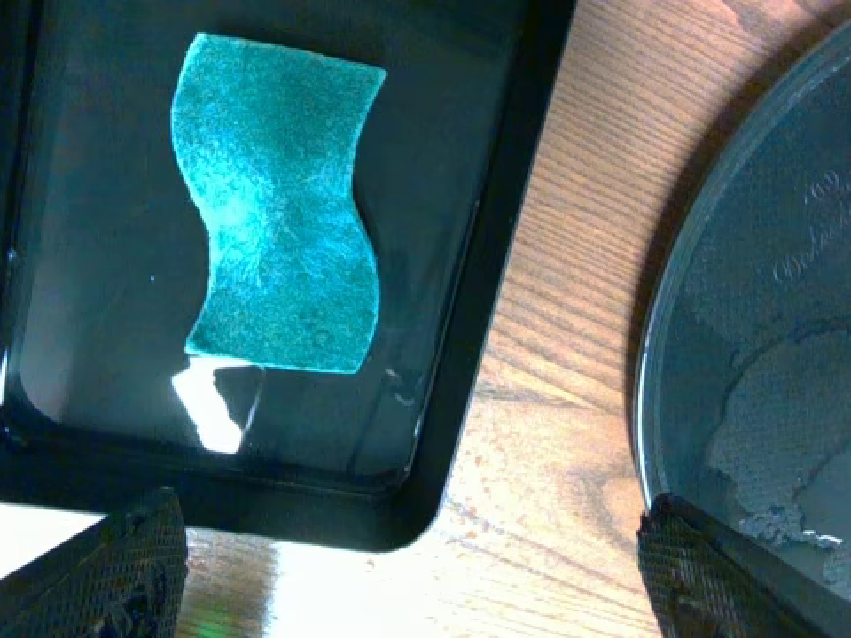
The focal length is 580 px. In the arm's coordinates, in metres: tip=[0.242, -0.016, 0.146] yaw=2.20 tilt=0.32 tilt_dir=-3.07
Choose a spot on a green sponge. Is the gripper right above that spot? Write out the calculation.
Green sponge: at (273, 103)
Spot straight below the gripper: (353, 346)
Offset right in the image ≈ -0.027 m
Offset up in the image ≈ 0.087 m
Image right, in the arm's axes = (cos(yaw), sin(yaw)) = (cos(2.20), sin(2.20)) = (-0.589, 0.808)
Image up, in the arm's axes = (-sin(yaw), cos(yaw)) = (-0.808, -0.589)
Move = offset right × image right + offset up × image up = -0.027 × (-0.589, 0.808) + 0.087 × (-0.808, -0.589) = (-0.054, -0.073) m
New position = tip + move = (0.242, -0.016) + (-0.054, -0.073) = (0.188, -0.089) m
Length of the move = √((-0.054)² + (-0.073)²) = 0.091 m
Lined up (within 0.02 m)? 0.091 ≥ 0.02, so no
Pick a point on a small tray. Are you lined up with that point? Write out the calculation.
Small tray: at (68, 266)
Spot straight below the gripper: (353, 346)
Offset right in the image ≈ -0.109 m
Offset up in the image ≈ 0.029 m
Image right, in the arm's axes = (cos(yaw), sin(yaw)) = (cos(2.20), sin(2.20)) = (-0.589, 0.808)
Image up, in the arm's axes = (-sin(yaw), cos(yaw)) = (-0.808, -0.589)
Move = offset right × image right + offset up × image up = -0.109 × (-0.589, 0.808) + 0.029 × (-0.808, -0.589) = (0.041, -0.105) m
New position = tip + move = (0.242, -0.016) + (0.041, -0.105) = (0.283, -0.121) m
Length of the move = √(0.041² + (-0.105)²) = 0.113 m
Lined up (within 0.02 m)? 0.113 ≥ 0.02, so no
